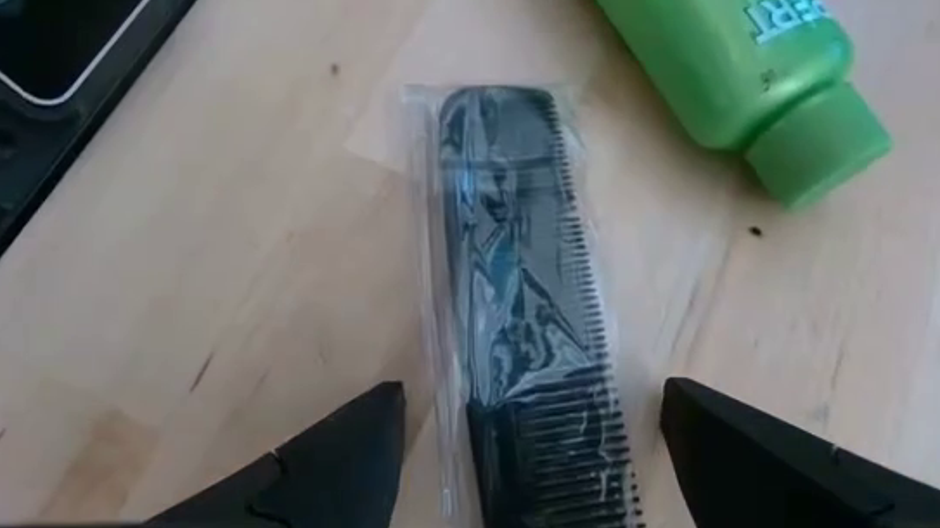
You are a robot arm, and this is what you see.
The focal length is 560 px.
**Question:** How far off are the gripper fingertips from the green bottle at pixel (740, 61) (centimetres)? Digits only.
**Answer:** 7.2

